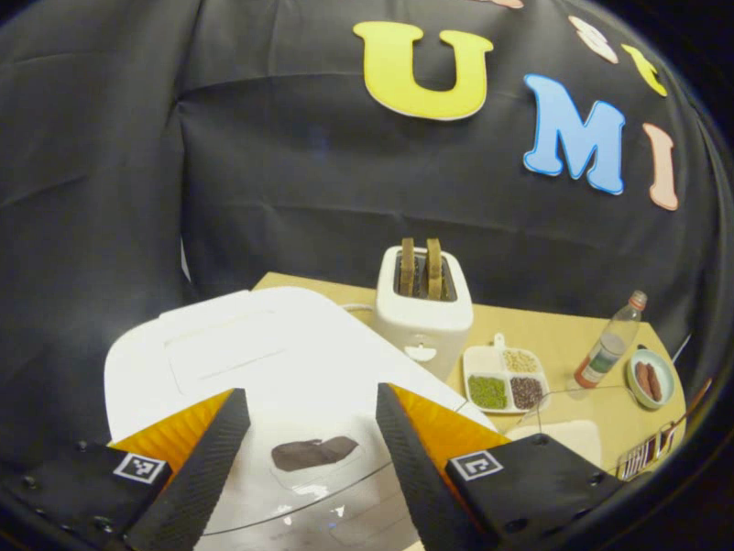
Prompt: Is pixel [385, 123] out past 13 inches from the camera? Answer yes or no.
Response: yes

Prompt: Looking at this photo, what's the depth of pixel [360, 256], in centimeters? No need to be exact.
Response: 78 centimeters

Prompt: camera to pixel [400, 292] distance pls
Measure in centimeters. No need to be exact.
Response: 44 centimeters

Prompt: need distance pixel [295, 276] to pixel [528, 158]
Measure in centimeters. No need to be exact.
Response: 75 centimeters

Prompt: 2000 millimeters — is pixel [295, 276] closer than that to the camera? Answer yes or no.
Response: yes

